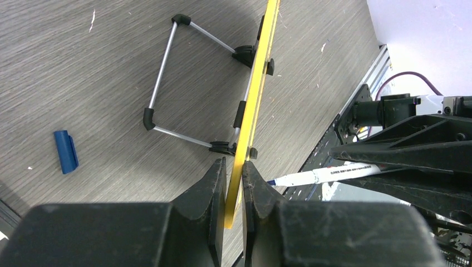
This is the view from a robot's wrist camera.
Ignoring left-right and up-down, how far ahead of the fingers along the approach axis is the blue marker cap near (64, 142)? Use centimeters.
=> 6.1 cm
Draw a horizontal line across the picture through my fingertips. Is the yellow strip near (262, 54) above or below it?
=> Above
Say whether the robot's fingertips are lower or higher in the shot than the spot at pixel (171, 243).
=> Higher
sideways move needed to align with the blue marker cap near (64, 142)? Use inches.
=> Left by 6.4 in
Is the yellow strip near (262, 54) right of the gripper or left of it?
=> Right
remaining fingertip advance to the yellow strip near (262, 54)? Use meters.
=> 0.051 m
